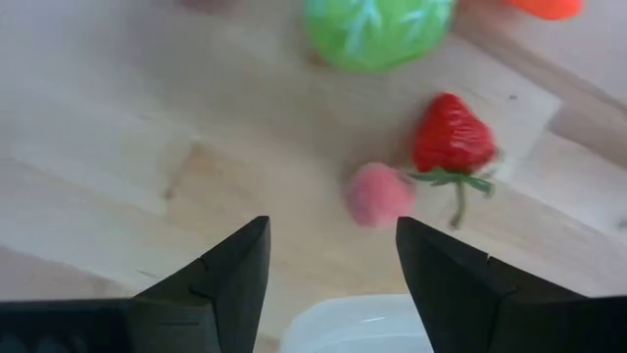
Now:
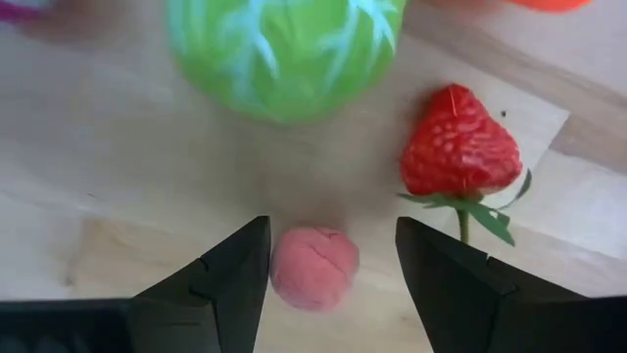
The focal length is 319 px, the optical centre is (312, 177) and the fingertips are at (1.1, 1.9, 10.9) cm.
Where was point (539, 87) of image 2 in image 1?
[541, 80]
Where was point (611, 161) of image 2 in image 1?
[592, 143]
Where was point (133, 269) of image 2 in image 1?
[222, 192]
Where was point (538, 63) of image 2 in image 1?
[542, 62]
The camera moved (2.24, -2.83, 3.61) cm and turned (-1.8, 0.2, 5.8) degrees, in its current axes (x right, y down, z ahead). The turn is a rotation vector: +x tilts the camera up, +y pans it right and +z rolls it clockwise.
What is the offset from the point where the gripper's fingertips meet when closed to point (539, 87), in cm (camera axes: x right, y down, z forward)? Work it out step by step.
Match in image 1: (541, 80)
Lens distortion: small
With the camera's turn undone = (541, 80) rotated by (1.8, -0.2, -5.8) degrees = (530, 46)
Shift in y = 46 - 87 = -41 px
Pixels from centre = 46 - 177 = -131 px
Depth = (focal length × move down - pixels from centre × move ahead) / shift = (319 × (-2.83) - (-131) × 3.61) / (-41) = (-902.77 - (-472.91)) / (-41) = -429.86 / (-41) = 10.5 cm
Right of the camera = (x - centre x) × depth / focal length = (539 - 312) × 10.5 / 319 = 7.5 cm
Down from the camera = (y - centre y) × depth / focal length = (87 - 177) × 10.5 / 319 = -3.0 cm
From the fingertips = (right, down, depth) - fingertips = (7.5, -3.0, 10.5) - (1.1, 1.9, 10.9) = (6.4, -4.9, -0.4) cm
Between the fingers? no
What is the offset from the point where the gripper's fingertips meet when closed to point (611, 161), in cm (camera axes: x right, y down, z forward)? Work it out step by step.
Match in image 1: (592, 143)
Lens distortion: small
With the camera's turn undone = (592, 143) rotated by (1.8, -0.2, -5.8) degrees = (586, 105)
Shift in y = 105 - 161 = -56 px
Pixels from centre = 105 - 177 = -72 px
Depth = (focal length × move down - pixels from centre × move ahead) / shift = (319 × (-2.83) - (-72) × 3.61) / (-56) = (-902.77 - (-259.92)) / (-56) = -642.85 / (-56) = 11.5 cm
Right of the camera = (x - centre x) × depth / focal length = (611 - 312) × 11.5 / 319 = 10.8 cm
Down from the camera = (y - centre y) × depth / focal length = (161 - 177) × 11.5 / 319 = -0.6 cm
From the fingertips = (right, down, depth) - fingertips = (10.8, -0.6, 11.5) - (1.1, 1.9, 10.9) = (9.7, -2.5, 0.6) cm
Between the fingers? no
